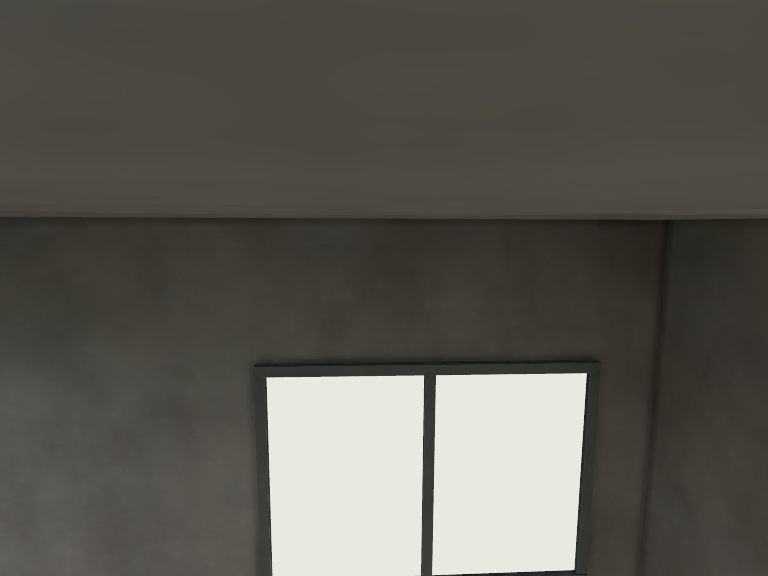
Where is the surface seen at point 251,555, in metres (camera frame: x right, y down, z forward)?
(-0.496, 1.002, 1.766)

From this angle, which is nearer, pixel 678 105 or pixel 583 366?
pixel 678 105

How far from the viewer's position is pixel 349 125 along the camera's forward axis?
104mm

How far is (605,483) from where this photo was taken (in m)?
1.805

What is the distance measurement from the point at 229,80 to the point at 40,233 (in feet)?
6.167

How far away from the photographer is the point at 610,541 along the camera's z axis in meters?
1.839

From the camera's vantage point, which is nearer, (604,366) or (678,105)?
(678,105)

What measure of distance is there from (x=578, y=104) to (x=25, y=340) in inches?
78.61

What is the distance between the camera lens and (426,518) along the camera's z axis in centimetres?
174.6

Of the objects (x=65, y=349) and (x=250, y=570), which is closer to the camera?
(x=65, y=349)

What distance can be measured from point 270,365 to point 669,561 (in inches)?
62.25

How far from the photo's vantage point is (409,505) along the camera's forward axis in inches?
69.32

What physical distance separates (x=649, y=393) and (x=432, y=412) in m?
0.825

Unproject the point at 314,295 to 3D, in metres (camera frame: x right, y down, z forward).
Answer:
(-0.243, 0.026, 1.649)

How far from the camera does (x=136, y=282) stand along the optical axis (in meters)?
1.610

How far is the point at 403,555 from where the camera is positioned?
1.787 meters

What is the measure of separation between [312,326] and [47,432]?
100.6 cm

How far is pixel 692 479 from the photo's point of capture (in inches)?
61.60

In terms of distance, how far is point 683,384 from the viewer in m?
1.606

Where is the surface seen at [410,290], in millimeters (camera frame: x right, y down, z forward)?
(94, 9, 1665)

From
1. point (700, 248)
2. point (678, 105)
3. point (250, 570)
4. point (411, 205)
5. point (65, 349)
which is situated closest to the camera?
point (678, 105)

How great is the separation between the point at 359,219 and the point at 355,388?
0.600 m

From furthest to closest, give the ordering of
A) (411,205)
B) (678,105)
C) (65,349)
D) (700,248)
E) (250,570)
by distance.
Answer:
(250,570) → (65,349) → (700,248) → (411,205) → (678,105)
